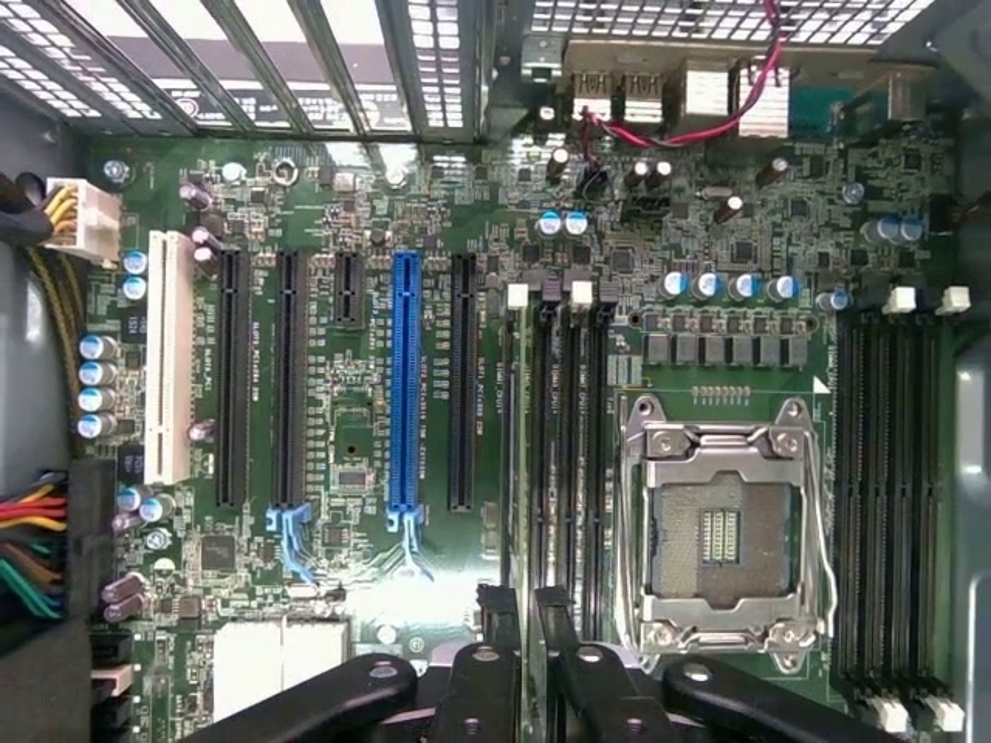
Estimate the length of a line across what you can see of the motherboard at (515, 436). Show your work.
Physical span ~ 29.6 cm
Edges: (92, 440), (902, 434)
Span in pixels = sqrt((902 - 92)**2 + (440 - 434)**2) = 810 px
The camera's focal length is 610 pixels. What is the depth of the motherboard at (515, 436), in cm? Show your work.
Depth = focal length * physical span / span in pixels = 610 * 29.6 / 810 = 22.3 cm
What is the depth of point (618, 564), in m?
0.22
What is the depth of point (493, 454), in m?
0.22
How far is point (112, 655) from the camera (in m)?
0.21
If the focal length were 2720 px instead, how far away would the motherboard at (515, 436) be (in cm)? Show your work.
Depth = focal length * physical span / span in pixels = 2720 * 29.6 / 810 = 99.4 cm
